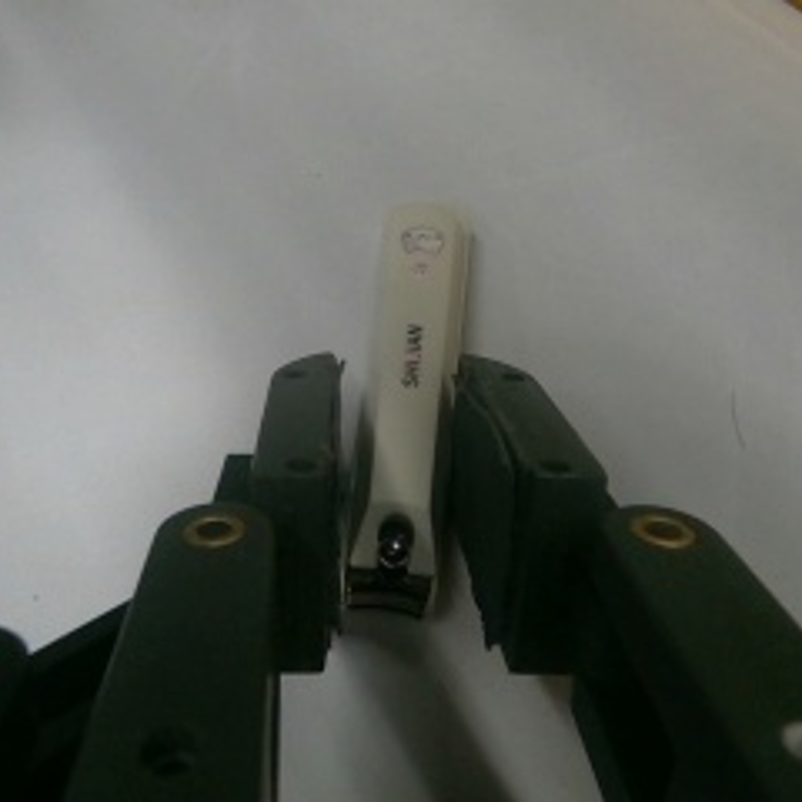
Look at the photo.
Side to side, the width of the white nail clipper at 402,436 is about 1.1cm.
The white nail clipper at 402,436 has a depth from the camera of 9.3cm.
